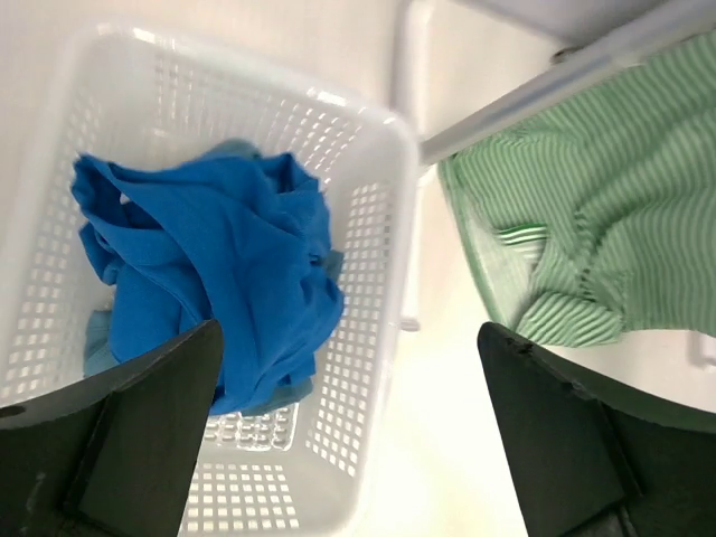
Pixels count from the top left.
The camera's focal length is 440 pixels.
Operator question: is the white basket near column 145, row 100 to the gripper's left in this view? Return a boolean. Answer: true
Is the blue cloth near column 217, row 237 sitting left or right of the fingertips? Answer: Left, I think.
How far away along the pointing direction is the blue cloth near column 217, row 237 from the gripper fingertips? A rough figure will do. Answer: Something like 13 centimetres.
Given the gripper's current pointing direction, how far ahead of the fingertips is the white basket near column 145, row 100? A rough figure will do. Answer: 24 centimetres.
